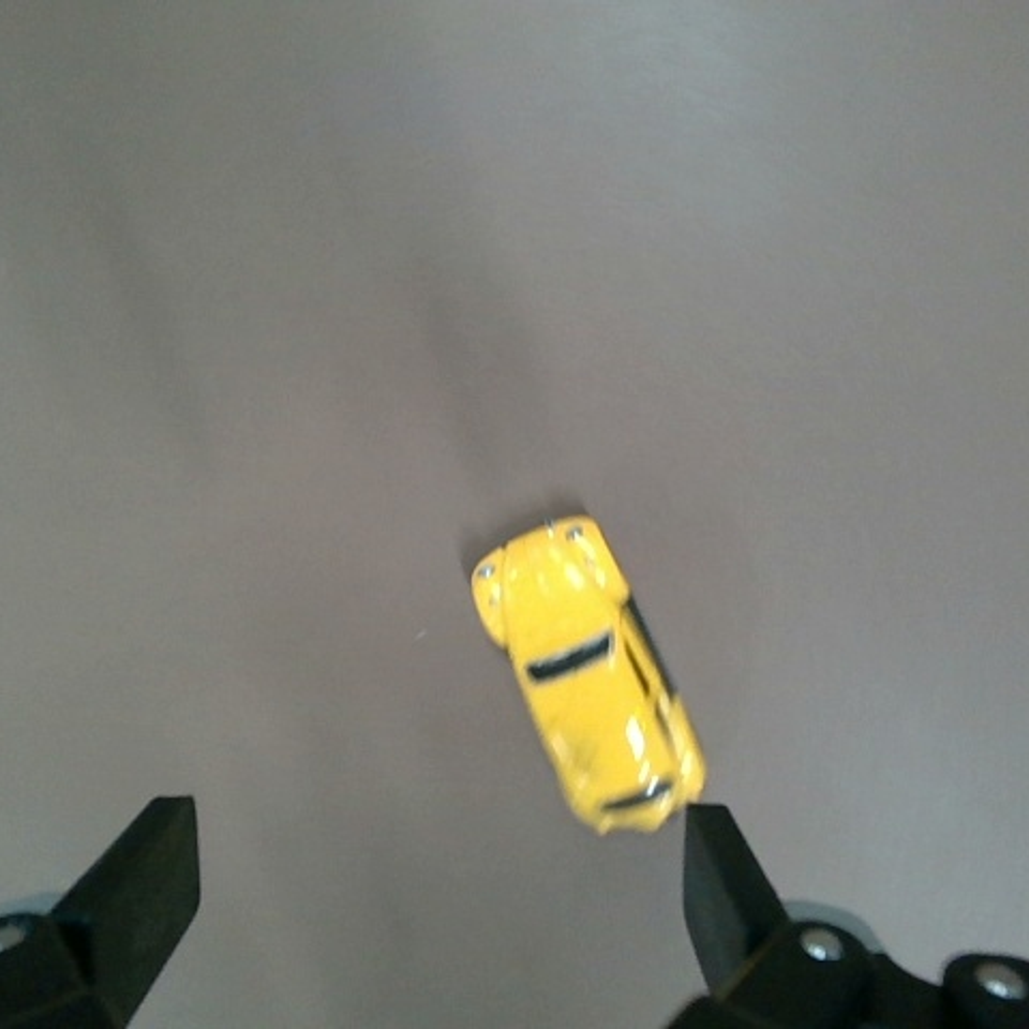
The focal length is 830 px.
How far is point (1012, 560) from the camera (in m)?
0.26
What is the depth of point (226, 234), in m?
0.27
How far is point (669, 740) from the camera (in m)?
0.26
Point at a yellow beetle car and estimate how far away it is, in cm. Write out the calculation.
Location: (552, 594)
Opposite edges: (522, 536), (660, 824)
Span in pixels = √((660 − 522)² + (824 − 536)²) = 319 px
Actual span ≈ 10.2 cm
Depth = focal length × actual span / span in pixels = 830 × 10.2 / 319 = 26.5 cm
